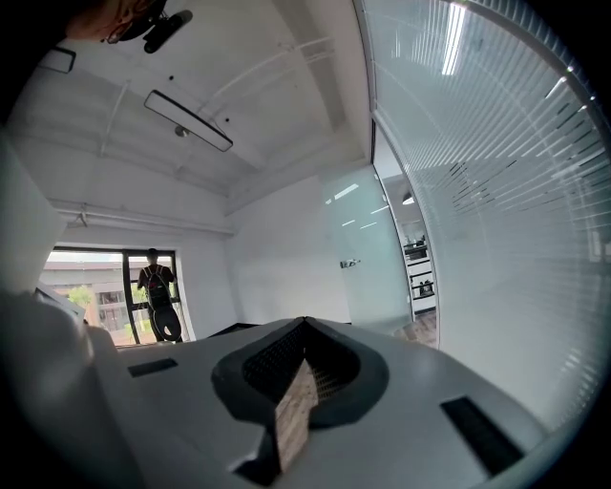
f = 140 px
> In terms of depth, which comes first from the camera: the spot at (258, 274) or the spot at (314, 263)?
The spot at (314, 263).
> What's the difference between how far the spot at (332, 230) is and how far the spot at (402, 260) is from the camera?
Roughly 0.44 m.
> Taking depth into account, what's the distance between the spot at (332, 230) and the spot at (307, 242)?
Roughly 0.44 m.
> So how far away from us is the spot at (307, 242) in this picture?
Roughly 2.29 m.
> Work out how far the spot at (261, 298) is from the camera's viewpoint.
Roughly 2.59 m.
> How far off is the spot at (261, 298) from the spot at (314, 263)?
Roughly 1.27 m.
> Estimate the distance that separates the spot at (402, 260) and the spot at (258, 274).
Roughly 2.39 m.
